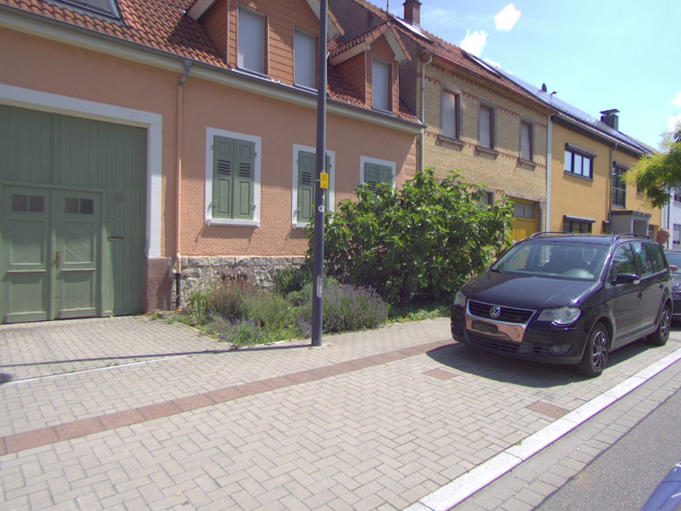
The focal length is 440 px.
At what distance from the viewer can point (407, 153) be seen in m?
12.8

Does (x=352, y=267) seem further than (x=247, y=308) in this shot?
Yes

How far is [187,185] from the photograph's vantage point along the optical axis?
866 centimetres

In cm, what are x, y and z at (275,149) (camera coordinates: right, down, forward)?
(-147, -232, 991)

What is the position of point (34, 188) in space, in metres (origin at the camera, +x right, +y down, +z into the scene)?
(-5.07, -1.07, 7.24)

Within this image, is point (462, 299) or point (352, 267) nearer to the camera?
point (462, 299)

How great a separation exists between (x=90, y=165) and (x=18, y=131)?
111 cm

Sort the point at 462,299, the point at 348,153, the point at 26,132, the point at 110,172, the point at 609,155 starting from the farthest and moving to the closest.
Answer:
the point at 609,155 > the point at 348,153 > the point at 110,172 > the point at 26,132 > the point at 462,299

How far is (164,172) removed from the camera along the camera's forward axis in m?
8.37

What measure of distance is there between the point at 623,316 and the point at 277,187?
701cm

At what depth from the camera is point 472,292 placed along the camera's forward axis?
5684 mm

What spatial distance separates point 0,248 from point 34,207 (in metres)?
0.79

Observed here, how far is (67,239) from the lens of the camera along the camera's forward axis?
298 inches

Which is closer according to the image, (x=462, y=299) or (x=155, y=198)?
(x=462, y=299)

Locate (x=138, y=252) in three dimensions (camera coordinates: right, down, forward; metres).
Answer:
(-3.82, -0.06, 8.31)

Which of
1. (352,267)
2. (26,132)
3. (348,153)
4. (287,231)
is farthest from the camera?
(348,153)

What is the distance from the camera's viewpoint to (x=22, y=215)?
7.15 metres

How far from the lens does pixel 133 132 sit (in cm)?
817

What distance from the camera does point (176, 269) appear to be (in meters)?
8.51

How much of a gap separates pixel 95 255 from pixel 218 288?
235cm

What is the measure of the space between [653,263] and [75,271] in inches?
371

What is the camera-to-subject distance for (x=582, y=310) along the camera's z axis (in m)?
4.96

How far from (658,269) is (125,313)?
8.85 m
